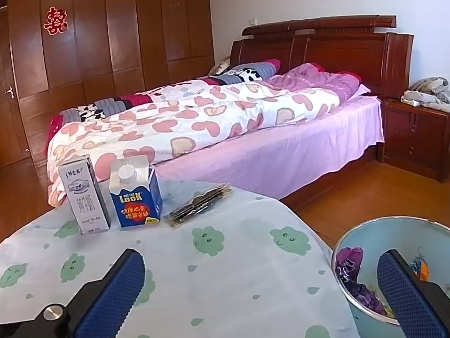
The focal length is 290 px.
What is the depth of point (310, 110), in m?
1.500
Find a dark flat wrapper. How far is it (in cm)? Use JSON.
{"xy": [200, 204], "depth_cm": 47.9}
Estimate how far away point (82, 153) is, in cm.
97.5
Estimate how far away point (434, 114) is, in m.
1.574
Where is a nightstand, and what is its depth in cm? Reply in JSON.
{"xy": [420, 138], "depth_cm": 171.5}
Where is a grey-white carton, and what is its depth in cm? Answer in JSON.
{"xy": [84, 194], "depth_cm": 41.5}
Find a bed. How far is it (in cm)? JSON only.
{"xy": [223, 126], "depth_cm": 125.8}
